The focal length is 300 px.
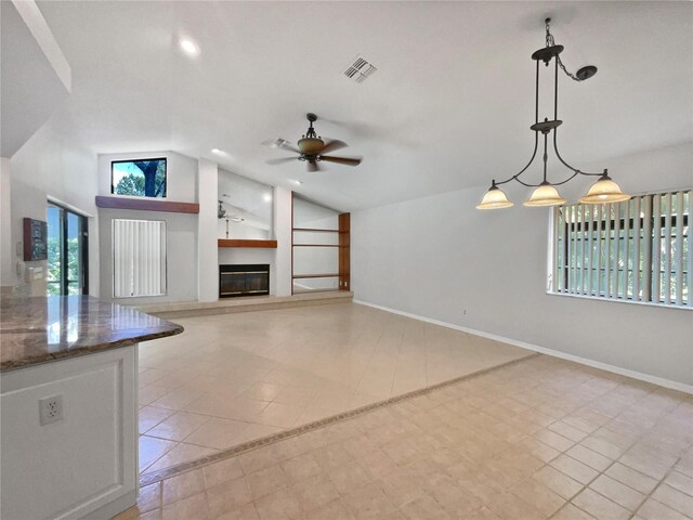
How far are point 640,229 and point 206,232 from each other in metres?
7.49

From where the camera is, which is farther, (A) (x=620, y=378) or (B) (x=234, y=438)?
(A) (x=620, y=378)

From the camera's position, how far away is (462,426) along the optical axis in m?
2.44

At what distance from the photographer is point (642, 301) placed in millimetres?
3373

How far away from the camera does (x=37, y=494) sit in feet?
4.30

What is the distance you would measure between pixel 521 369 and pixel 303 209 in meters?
7.01

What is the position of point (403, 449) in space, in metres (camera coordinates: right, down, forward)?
(0.40, 1.34, 2.14)

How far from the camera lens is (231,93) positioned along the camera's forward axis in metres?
3.89

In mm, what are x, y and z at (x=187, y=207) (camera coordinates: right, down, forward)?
(-3602, -1193, 6859)

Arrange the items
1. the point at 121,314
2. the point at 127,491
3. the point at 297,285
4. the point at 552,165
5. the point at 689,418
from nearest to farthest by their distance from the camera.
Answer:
the point at 127,491, the point at 121,314, the point at 689,418, the point at 552,165, the point at 297,285

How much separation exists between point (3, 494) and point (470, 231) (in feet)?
18.2

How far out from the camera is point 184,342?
462 centimetres

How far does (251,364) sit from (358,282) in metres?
4.91

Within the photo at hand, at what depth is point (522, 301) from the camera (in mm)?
4496

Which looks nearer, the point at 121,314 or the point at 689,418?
the point at 121,314

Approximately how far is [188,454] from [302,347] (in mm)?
2455

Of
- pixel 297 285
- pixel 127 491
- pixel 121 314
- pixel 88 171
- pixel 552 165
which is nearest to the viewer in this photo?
pixel 127 491

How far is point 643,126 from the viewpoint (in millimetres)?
2957

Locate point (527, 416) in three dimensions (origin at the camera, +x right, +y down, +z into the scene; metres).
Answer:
(1.56, 1.35, 2.60)

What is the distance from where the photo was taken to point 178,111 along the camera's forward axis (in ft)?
15.1

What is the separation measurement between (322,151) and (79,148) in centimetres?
429

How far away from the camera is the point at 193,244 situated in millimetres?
7133

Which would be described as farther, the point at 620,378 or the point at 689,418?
the point at 620,378
